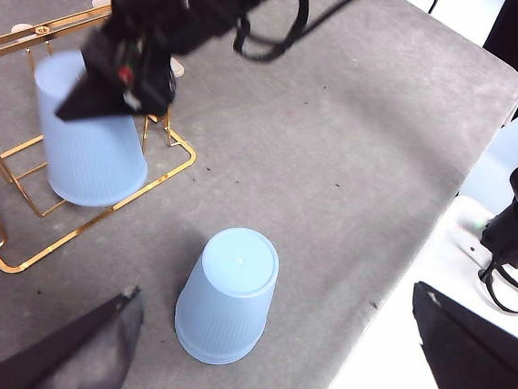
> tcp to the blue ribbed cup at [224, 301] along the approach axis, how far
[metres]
0.136 metres
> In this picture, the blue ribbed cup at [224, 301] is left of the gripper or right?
Left
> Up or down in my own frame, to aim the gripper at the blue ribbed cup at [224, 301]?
Down
